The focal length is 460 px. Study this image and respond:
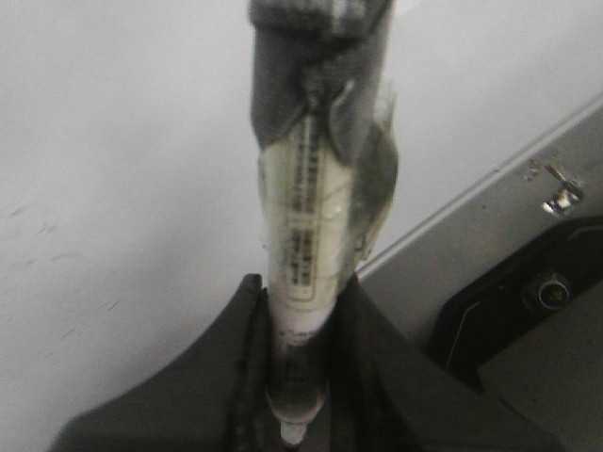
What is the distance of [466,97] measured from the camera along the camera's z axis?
30.4 centimetres

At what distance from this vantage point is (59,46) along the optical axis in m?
0.18

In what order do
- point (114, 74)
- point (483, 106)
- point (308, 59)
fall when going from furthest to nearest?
point (483, 106)
point (114, 74)
point (308, 59)

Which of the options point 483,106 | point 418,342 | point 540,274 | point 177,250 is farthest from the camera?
point 418,342

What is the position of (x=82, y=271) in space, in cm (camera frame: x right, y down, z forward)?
(-12.1, 3.7, 25.7)

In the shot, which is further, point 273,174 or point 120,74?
point 120,74

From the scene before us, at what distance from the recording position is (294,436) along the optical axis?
0.12 m

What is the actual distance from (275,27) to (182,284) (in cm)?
25.9

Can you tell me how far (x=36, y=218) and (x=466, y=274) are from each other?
978 millimetres

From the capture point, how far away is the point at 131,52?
192 mm

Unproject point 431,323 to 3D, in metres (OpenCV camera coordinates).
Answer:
(0.295, 0.269, 1.056)

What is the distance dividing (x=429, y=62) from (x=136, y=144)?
0.558 feet

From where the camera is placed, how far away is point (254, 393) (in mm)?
88

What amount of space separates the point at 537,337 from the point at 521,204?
0.34 meters

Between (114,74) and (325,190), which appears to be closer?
(325,190)

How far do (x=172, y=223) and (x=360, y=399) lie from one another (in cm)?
20.4

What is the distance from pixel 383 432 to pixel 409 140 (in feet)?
0.85

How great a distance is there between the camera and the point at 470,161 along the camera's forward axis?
1.162 ft

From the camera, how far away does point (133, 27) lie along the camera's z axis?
0.19m

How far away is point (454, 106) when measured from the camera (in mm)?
305

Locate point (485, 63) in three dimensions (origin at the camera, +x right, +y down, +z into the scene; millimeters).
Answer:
(114, -88, 290)

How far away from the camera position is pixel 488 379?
0.79 meters

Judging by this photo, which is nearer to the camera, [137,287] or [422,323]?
[137,287]
